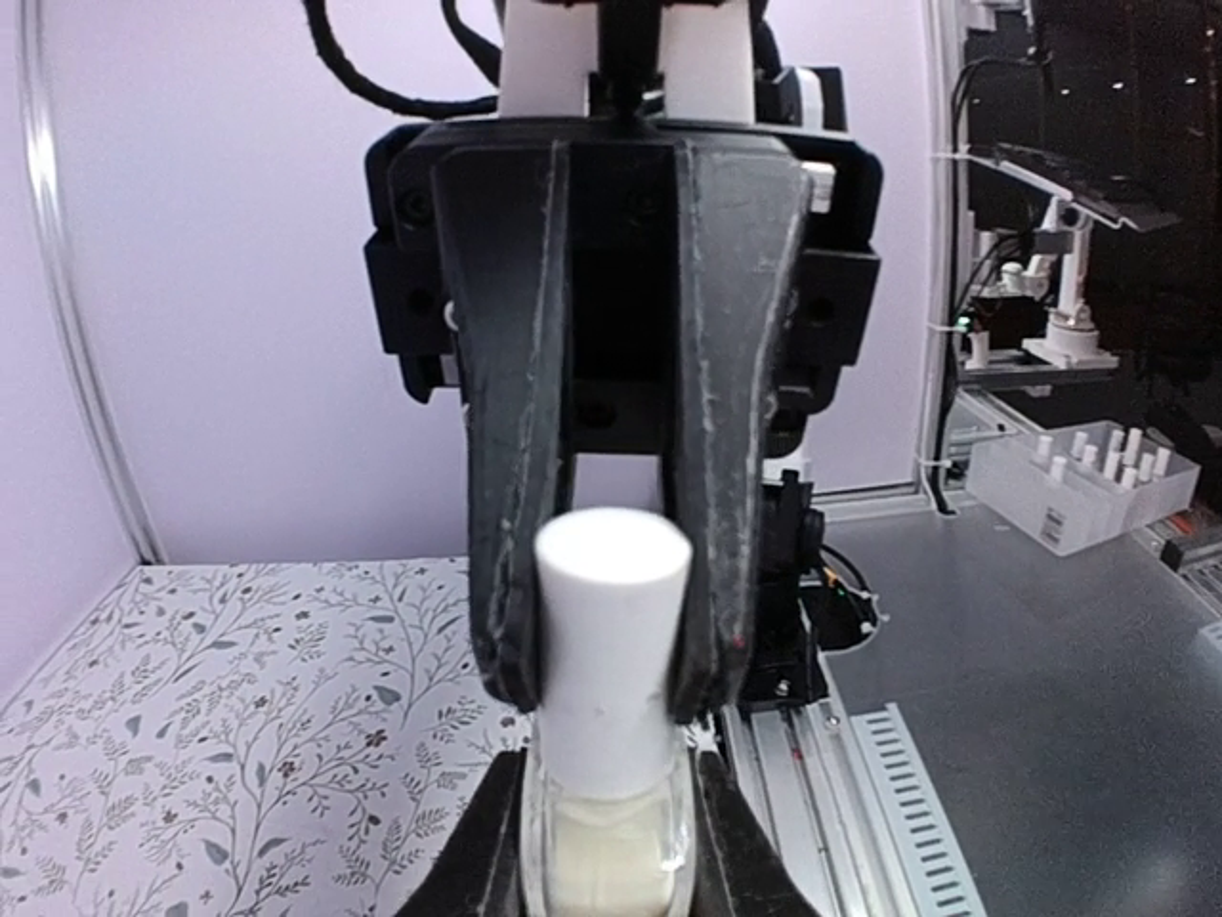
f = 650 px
The range from the camera to the white bottle cap at pixel <613, 564> is 0.06 m.
